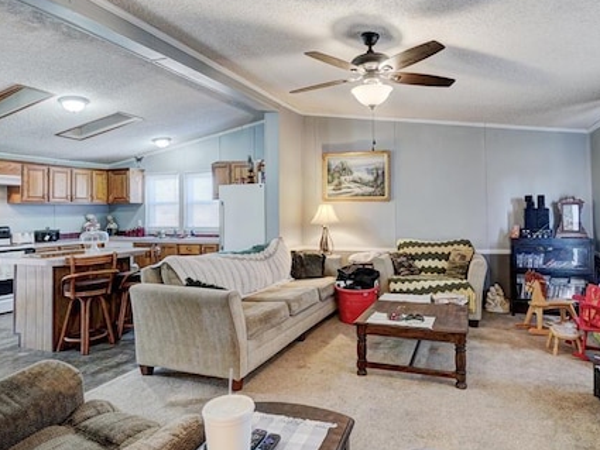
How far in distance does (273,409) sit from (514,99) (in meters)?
4.03

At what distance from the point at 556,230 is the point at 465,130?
5.87 feet

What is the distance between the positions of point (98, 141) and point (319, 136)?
11.3 ft

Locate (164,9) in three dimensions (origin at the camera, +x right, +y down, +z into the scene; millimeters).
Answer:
(-921, -1484, 2707)

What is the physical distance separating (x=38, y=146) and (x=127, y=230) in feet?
7.28

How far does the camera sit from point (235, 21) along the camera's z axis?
285 cm

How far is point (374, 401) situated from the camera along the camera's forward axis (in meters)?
2.76

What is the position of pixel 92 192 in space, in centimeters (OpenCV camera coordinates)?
(-367, -59, 724)

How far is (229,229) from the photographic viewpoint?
5.51 m

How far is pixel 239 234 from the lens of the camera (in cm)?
543

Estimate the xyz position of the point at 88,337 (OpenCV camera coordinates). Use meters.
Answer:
(-2.01, 1.07, 3.94)

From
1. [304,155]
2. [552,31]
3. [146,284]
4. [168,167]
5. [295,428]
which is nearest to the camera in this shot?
[295,428]

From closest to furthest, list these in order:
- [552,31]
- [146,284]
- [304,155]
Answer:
[552,31] → [146,284] → [304,155]

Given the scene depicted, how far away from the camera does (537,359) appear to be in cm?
336

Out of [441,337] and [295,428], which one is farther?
[441,337]

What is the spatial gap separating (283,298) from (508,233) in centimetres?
345

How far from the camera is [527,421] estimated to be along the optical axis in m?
2.43

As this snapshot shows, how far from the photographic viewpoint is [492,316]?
476 centimetres

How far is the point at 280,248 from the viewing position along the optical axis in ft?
16.0

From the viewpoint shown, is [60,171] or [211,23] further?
[60,171]

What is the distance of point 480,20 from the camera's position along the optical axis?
95.7 inches

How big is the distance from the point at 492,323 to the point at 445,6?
11.6 ft

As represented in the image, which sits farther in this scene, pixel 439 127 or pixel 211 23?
pixel 439 127
